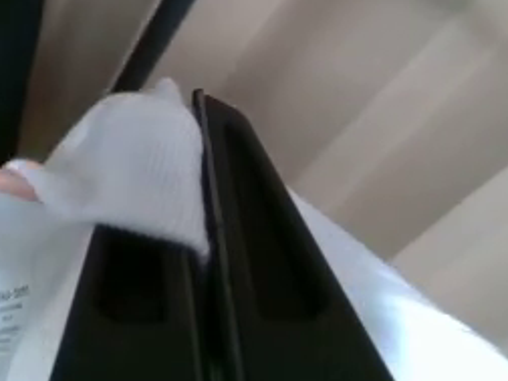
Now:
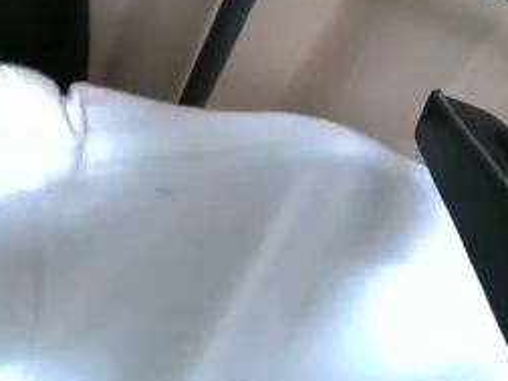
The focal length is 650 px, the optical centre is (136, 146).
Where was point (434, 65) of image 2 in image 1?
[400, 36]
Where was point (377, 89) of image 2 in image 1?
[343, 54]
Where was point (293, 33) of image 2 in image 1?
out of view
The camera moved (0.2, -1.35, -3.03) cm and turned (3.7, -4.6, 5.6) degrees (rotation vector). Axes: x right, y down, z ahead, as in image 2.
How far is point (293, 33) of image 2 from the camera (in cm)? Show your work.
Match in image 1: out of view, so can't triangulate
Depth by eye ≈ 62.1 cm
